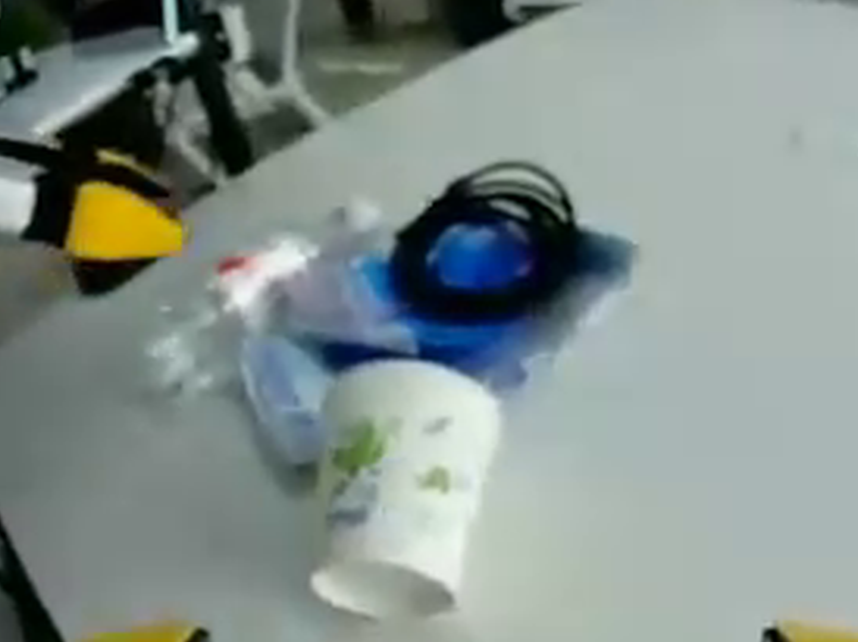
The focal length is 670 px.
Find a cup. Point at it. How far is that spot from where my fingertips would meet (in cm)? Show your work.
Where the fingertips would meet: at (519, 609), depth ≈ 12.8 cm
Cup: at (414, 427), depth ≈ 23.6 cm
Forward = object depth - fingertip depth = 23.6 - 12.8 = 10.8 cm
Right of the fingertips ≈ -2.9 cm
Down from the fingertips ≈ -2.3 cm
Total distance = √(forward² + right² + down²) = √(10.8² + (-2.9)² + (-2.3)²) = 11.4 cm
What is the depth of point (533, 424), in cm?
30.4
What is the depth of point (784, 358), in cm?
30.3
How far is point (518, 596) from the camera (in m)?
0.237
